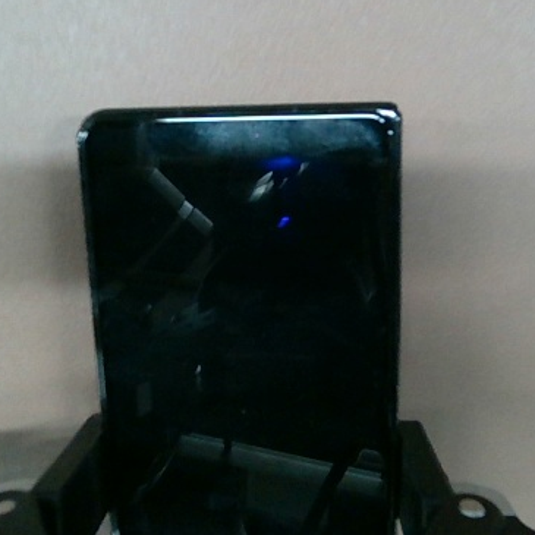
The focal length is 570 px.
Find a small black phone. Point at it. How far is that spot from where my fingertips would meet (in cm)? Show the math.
Where the fingertips would meet: pixel (254, 441), depth ≈ 16.4 cm
Small black phone: pixel (245, 223), depth ≈ 12.1 cm
Forward = object depth − fingertip depth = 12.1 − 16.4 = -4.3 cm
Right of the fingertips ≈ 0.1 cm
Down from the fingertips ≈ -6.3 cm
Total distance = √(forward² + right² + down²) = √((-4.3)² + 0.1² + (-6.3)²) = 7.6 cm
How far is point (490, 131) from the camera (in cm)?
15.0
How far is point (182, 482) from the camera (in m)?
0.134
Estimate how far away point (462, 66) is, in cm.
14.4
